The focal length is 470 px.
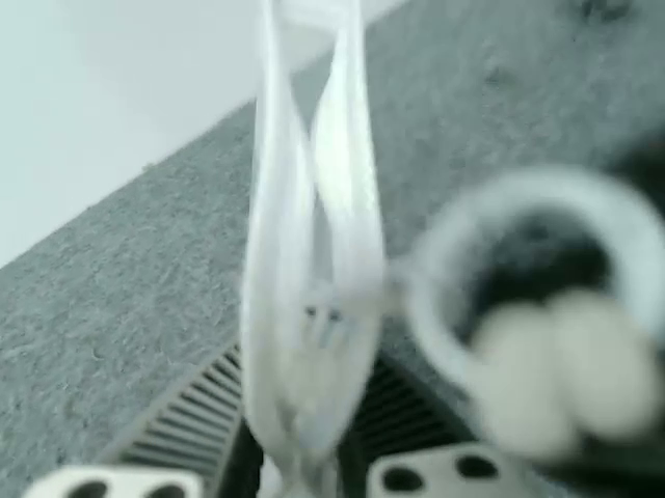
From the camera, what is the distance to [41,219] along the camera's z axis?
402mm

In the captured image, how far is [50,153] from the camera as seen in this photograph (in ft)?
1.26

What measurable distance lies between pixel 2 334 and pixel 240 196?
19.5 centimetres

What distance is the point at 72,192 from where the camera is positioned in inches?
16.14

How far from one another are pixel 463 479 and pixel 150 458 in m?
0.05

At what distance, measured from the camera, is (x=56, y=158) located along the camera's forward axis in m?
0.39

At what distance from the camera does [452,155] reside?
0.33 meters

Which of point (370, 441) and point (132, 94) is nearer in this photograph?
point (370, 441)

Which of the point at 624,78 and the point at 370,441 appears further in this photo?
the point at 624,78

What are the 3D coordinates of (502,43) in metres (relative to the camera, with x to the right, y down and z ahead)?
(0.144, -0.178, 0.400)

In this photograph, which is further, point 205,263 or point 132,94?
point 132,94

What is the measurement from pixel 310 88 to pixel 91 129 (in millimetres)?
192

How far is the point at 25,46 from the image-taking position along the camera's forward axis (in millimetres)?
340

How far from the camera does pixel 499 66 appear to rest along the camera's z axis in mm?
382

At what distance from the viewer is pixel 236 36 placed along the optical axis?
0.43 meters

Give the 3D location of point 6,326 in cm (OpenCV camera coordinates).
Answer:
(-23.5, 5.3, 33.9)

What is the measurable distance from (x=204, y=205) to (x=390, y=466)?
1.035ft
